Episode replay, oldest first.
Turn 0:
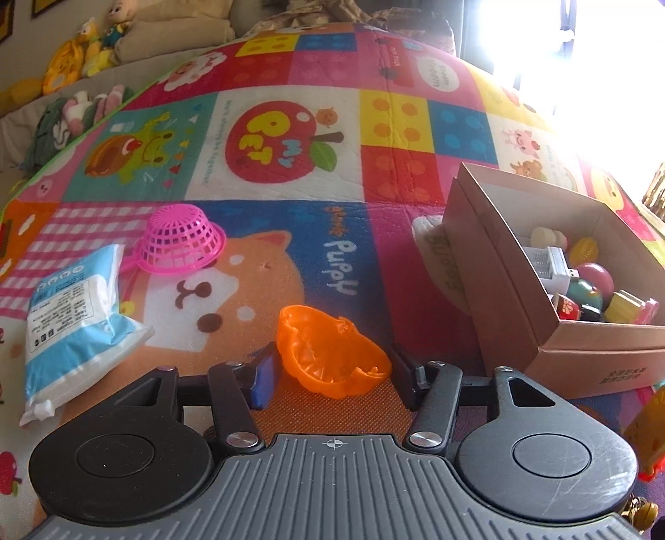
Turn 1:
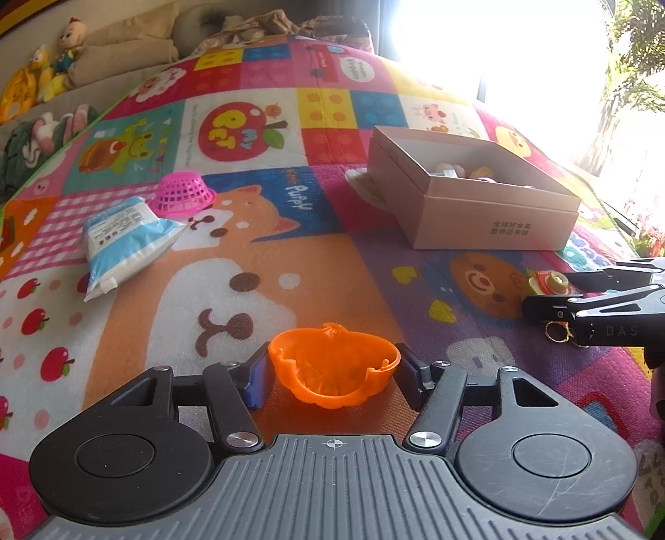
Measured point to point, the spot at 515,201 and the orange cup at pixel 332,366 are 224 millimeters apart.
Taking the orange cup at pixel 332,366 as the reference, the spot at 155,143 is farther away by 272 millimeters.
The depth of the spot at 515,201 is 243 millimeters.
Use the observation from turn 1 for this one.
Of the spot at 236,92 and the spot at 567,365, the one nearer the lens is the spot at 567,365.
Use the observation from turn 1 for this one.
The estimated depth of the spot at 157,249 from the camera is 207 millimeters.
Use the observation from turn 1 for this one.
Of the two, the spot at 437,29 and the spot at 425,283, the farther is the spot at 437,29.
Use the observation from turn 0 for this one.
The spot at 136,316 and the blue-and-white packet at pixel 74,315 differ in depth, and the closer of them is the blue-and-white packet at pixel 74,315.
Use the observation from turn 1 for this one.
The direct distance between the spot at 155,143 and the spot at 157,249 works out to 321 millimeters.
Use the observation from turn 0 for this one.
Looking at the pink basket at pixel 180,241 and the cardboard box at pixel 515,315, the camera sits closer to the cardboard box.
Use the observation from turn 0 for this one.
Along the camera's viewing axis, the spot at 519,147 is 384 millimeters out.
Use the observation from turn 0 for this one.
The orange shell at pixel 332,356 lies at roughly 137 millimeters from the camera.
